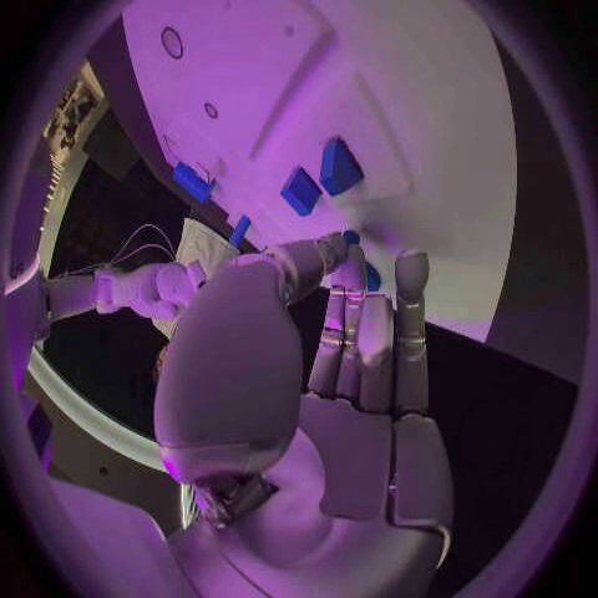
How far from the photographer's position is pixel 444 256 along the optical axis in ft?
0.294

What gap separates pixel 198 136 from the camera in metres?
0.121

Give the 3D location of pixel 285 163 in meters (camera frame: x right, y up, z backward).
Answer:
(-0.011, 0.075, -0.105)

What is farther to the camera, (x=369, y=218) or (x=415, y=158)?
(x=369, y=218)

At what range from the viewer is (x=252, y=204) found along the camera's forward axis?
0.658 ft

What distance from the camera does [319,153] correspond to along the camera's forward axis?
8.0 cm

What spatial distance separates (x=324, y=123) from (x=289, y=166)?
46mm

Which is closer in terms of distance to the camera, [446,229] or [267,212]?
[446,229]

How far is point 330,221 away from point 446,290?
0.373 feet

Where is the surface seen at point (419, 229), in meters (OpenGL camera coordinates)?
(0.075, 0.035, -0.089)

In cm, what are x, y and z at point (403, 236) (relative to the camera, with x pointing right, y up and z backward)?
(7.1, 3.4, -10.3)

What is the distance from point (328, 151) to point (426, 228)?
2.74 inches

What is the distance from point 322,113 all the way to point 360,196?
0.143ft

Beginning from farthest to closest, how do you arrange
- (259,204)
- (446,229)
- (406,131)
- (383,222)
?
(259,204), (383,222), (446,229), (406,131)

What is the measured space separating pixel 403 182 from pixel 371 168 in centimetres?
1.6

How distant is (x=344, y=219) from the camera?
12.9 centimetres

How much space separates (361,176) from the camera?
7.6 centimetres

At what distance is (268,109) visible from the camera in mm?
69

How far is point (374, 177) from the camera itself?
7.3cm

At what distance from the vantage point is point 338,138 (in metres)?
0.067

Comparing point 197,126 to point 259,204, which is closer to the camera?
point 197,126

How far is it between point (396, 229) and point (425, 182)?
4.1 cm

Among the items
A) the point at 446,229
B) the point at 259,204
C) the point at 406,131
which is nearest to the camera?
the point at 406,131
